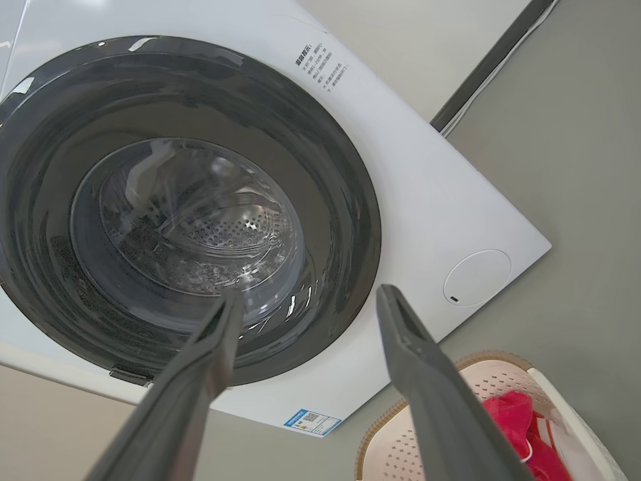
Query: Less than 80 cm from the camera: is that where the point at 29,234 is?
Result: Yes
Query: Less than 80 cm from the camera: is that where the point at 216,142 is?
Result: Yes
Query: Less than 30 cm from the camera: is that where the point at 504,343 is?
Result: No
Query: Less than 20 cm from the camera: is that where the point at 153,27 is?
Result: No
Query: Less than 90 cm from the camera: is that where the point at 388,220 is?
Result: Yes
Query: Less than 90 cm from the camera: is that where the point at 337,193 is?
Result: Yes
